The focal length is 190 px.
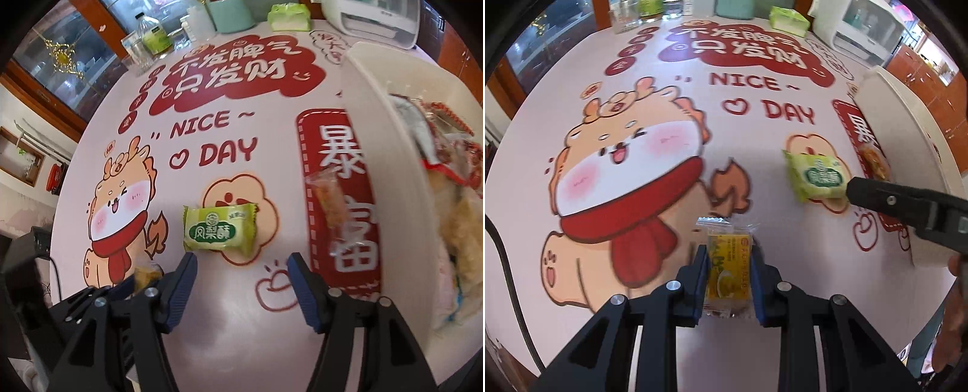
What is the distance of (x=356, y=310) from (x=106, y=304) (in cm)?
11.6

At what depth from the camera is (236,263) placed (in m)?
0.162

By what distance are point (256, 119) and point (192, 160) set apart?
0.093 meters

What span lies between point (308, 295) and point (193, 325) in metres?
0.132

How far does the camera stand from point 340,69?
0.202 metres

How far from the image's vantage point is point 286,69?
0.226m

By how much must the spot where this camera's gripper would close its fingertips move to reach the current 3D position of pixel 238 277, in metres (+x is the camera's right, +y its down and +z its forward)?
(-0.004, 0.026, 0.028)

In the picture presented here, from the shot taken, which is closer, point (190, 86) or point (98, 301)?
point (98, 301)

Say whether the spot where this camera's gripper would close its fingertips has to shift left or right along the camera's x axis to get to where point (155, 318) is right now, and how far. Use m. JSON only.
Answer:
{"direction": "left", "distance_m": 0.038}

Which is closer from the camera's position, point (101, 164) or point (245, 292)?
point (245, 292)

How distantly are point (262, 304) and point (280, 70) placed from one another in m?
0.315

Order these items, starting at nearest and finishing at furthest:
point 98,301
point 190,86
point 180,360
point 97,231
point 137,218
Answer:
point 98,301
point 180,360
point 137,218
point 97,231
point 190,86

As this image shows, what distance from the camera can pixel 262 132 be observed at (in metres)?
0.197

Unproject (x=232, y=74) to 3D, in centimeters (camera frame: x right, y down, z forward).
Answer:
(-1.7, -22.6, 25.2)

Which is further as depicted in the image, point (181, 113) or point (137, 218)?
point (181, 113)

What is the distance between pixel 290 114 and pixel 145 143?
0.218m

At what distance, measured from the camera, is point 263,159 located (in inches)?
7.32

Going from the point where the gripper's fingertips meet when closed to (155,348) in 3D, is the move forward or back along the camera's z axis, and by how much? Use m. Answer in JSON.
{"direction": "back", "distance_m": 0.084}

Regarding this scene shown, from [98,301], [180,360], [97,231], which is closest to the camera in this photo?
[98,301]

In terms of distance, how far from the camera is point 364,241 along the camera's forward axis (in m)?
0.136

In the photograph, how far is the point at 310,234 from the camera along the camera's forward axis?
0.499 feet

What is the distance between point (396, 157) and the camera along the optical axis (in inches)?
3.45

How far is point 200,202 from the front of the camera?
0.625 feet

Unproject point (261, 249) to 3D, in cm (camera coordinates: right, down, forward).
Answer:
(1.7, 3.7, 16.0)

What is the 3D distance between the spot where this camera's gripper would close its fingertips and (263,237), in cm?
3.9

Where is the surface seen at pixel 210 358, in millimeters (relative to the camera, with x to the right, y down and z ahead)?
(-31, 152, 137)

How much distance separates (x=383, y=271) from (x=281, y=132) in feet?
0.577
